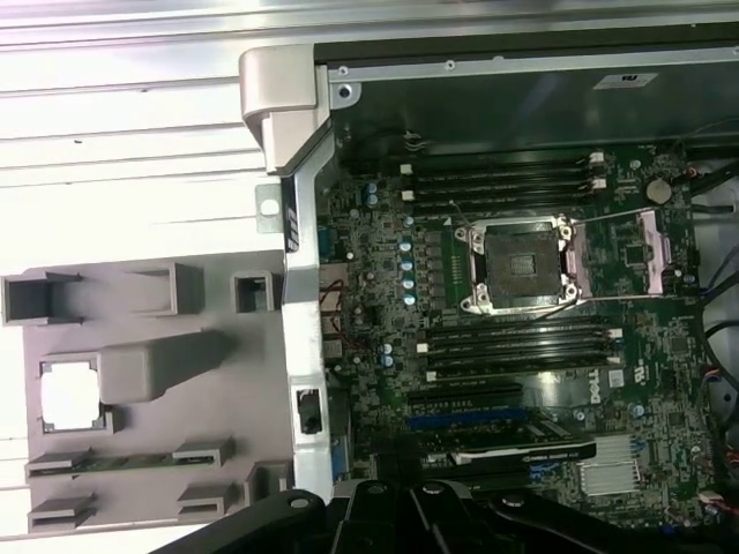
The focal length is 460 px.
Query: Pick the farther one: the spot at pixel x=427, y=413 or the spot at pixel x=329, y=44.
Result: The spot at pixel x=427, y=413.
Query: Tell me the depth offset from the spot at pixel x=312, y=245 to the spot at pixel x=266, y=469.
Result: 0.136 m.
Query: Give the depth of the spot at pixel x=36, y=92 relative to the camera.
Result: 0.376 m.
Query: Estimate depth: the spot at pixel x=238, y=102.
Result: 0.379 m.
